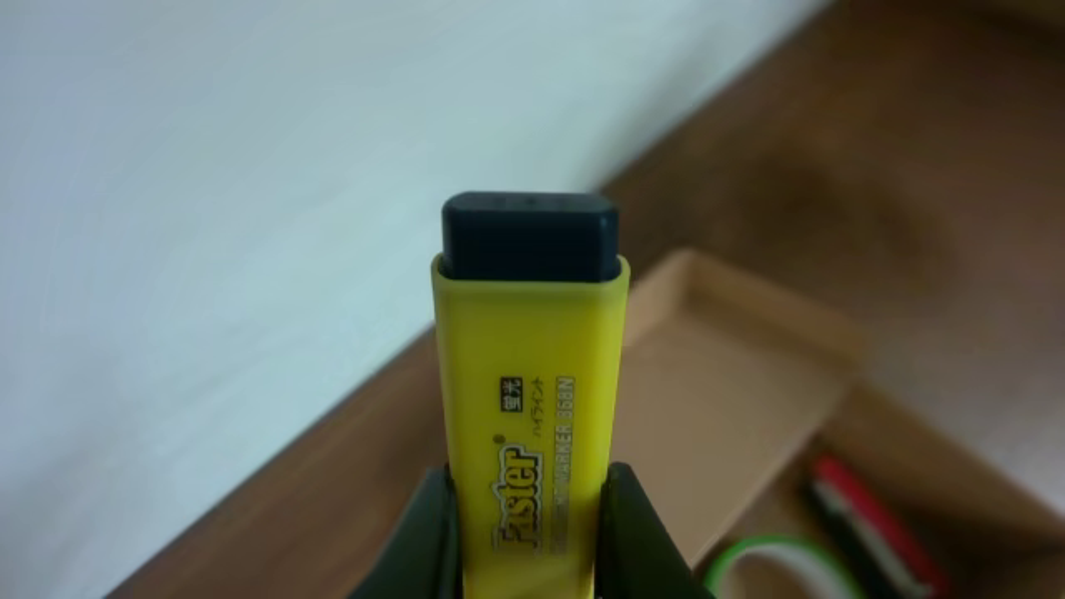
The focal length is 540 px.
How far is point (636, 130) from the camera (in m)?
0.556
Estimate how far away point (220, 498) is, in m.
0.424
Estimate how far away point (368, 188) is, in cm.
34.5
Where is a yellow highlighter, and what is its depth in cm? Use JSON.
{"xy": [530, 268], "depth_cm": 7.0}
